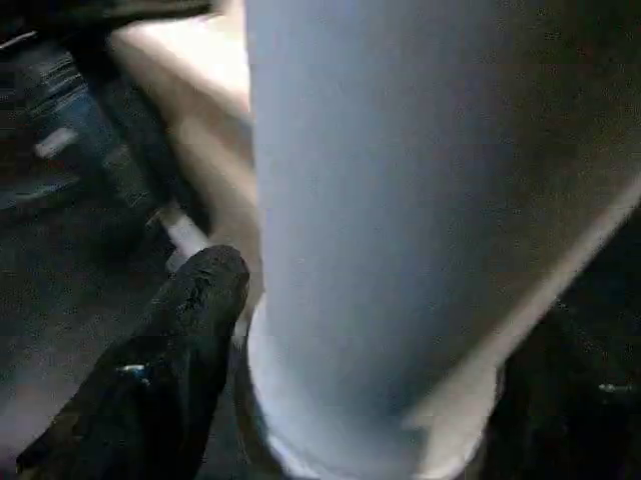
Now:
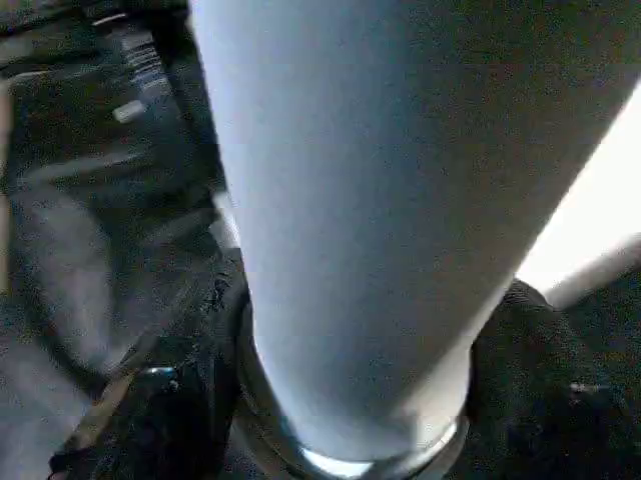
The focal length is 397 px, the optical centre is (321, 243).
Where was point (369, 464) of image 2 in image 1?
out of view
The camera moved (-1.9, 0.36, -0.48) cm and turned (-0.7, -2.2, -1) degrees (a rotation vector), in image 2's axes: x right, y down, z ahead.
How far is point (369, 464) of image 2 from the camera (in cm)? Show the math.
Match in image 1: out of view, so can't triangulate
Depth ≈ 8.8 cm
